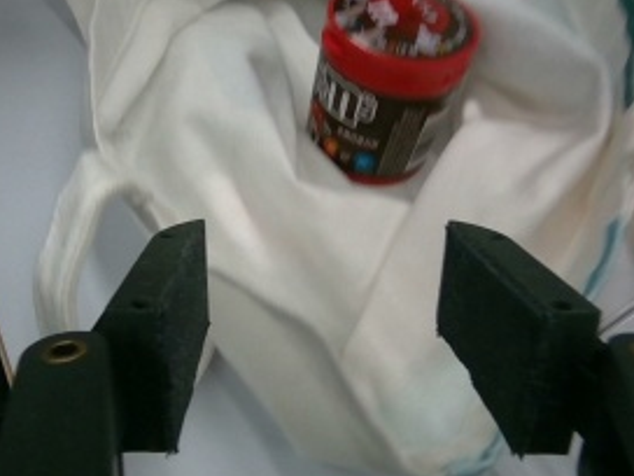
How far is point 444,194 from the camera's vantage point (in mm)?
192

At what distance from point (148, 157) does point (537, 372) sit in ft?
0.592

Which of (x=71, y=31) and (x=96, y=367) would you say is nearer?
(x=96, y=367)

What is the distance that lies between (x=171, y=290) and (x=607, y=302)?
0.705ft

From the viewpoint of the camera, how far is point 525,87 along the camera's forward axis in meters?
0.226

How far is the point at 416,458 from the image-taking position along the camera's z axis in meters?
0.162

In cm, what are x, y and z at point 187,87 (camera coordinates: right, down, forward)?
(-5.6, -6.5, 21.3)

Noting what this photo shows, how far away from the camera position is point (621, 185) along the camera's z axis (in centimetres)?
18.4

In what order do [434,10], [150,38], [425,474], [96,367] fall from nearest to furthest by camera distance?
[96,367]
[425,474]
[434,10]
[150,38]

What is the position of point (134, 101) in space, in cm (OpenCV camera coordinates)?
(-8.4, -6.3, 22.5)

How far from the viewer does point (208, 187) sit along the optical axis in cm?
19.5

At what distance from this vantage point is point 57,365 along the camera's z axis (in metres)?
0.062

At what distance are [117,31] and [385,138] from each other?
0.444 ft

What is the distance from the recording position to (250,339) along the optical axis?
0.181 m

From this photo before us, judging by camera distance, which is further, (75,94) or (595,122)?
(75,94)

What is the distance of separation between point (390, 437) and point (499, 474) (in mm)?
52

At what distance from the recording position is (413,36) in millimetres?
200
